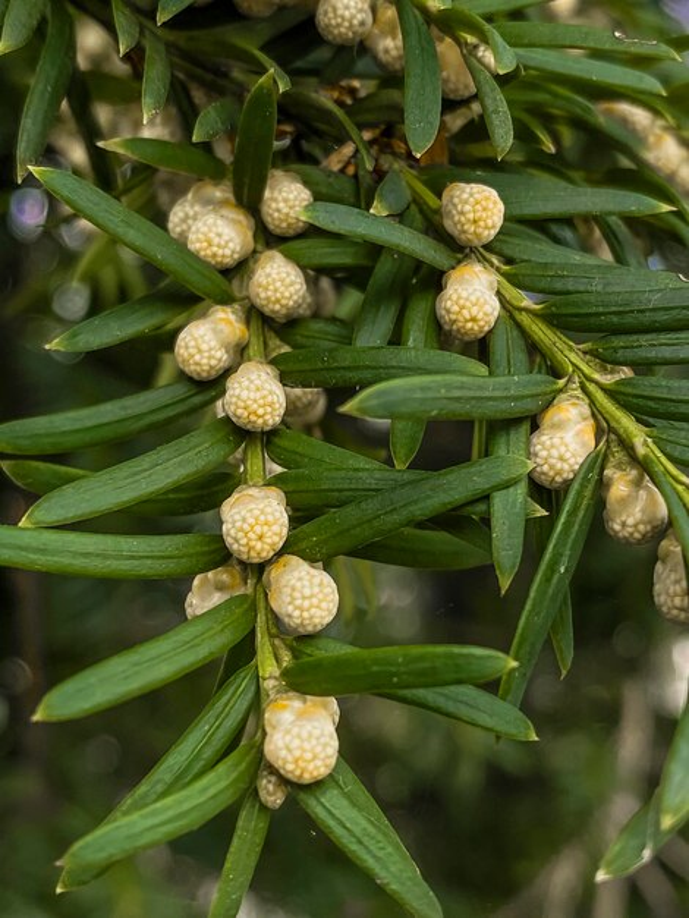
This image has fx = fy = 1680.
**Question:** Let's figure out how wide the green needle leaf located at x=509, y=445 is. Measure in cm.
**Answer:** 0.3

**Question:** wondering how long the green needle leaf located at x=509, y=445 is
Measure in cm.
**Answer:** 2.1

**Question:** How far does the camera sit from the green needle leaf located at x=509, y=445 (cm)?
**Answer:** 13.1

